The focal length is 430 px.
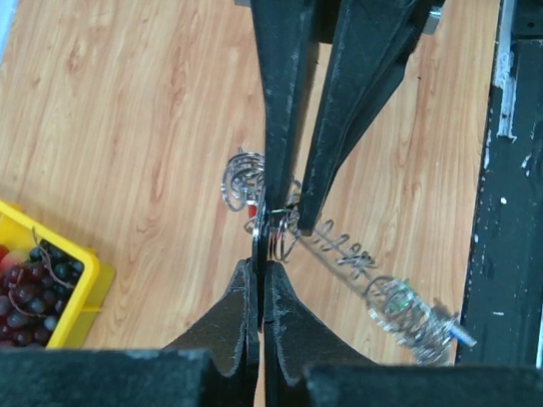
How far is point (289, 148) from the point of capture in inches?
5.28

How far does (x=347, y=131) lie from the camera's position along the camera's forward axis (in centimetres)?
13.0

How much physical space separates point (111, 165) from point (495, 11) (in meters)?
0.48

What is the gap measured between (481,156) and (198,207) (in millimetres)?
311

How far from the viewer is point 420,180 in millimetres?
442

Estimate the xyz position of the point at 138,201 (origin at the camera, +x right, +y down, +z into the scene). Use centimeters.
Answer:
(-16.8, -0.3, 54.2)

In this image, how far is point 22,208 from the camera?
600 mm

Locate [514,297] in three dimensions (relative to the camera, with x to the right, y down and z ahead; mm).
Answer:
(220, 86, 389)

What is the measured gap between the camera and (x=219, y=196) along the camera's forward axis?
1.664 ft

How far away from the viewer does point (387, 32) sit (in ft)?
0.38

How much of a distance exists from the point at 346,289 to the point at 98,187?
34.9 centimetres

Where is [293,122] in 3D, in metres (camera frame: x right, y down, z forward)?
(0.007, -0.024, 0.132)

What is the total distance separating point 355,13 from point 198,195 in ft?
1.37

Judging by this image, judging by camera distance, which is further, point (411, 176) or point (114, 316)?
point (114, 316)

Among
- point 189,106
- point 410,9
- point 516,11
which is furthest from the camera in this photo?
point 189,106

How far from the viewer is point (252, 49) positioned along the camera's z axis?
539 millimetres

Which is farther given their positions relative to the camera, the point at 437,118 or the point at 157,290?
the point at 157,290

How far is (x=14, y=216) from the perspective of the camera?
1.698 feet

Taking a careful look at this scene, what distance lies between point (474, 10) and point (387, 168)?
0.630 feet

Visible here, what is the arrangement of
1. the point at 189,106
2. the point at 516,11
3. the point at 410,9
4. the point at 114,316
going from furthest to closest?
the point at 189,106 > the point at 114,316 > the point at 516,11 > the point at 410,9

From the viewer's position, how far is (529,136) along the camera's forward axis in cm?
41.7

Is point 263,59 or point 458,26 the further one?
point 458,26

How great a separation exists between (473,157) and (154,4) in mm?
464
